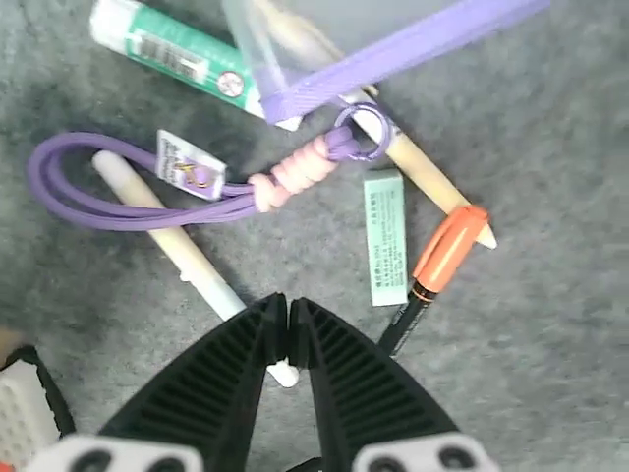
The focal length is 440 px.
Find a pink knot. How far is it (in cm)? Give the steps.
Pixel: (296, 172)
Edges: (254, 198), (328, 154)
Span in pixels = √((328 − 254)² + (198 − 154)²) = 86 px
Real span ≈ 3.7 cm
Depth = focal length × real span ÷ span in pixels = 440 × 3.7 ÷ 86 = 18.9 cm
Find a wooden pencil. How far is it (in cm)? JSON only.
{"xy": [423, 177], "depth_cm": 18.8}
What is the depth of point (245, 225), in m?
0.206
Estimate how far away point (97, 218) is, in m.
0.182
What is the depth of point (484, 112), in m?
0.188
